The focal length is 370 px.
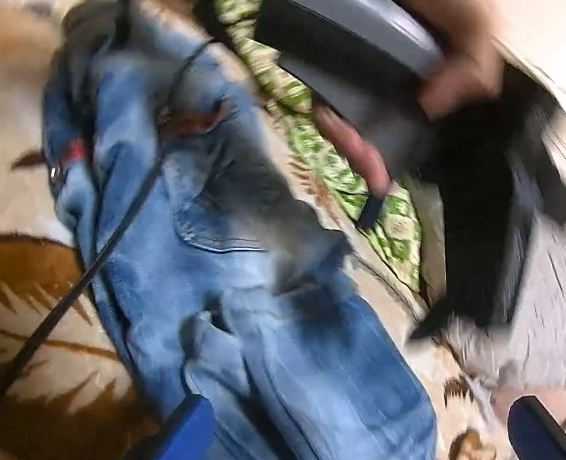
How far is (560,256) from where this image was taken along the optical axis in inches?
23.21

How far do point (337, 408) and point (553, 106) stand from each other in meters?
0.205

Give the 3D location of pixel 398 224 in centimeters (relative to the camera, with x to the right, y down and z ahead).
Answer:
(20.4, -1.2, 62.5)

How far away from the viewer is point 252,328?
195 millimetres

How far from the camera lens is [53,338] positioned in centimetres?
13.6

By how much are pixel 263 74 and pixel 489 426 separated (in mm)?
731

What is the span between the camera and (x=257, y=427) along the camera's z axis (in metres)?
0.170

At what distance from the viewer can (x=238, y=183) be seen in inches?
10.46

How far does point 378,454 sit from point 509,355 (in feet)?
1.484

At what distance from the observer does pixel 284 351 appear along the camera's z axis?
205mm

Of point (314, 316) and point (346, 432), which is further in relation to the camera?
point (314, 316)

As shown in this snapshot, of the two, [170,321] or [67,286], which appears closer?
[67,286]

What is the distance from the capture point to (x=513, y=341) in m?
0.498

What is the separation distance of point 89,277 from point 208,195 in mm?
101

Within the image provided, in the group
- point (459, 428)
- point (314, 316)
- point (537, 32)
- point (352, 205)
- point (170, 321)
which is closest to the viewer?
point (170, 321)

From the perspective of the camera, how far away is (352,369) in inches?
9.54

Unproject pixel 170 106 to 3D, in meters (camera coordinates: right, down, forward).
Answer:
(-0.083, -0.089, 0.244)

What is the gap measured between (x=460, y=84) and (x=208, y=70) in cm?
21.0

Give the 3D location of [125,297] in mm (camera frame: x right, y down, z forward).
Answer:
(-81, 31, 171)

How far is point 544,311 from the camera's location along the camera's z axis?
53.3cm

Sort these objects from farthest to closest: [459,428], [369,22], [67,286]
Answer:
[459,428] > [67,286] > [369,22]

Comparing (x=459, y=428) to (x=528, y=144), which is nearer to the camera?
(x=528, y=144)

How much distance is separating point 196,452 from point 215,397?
0.079 meters
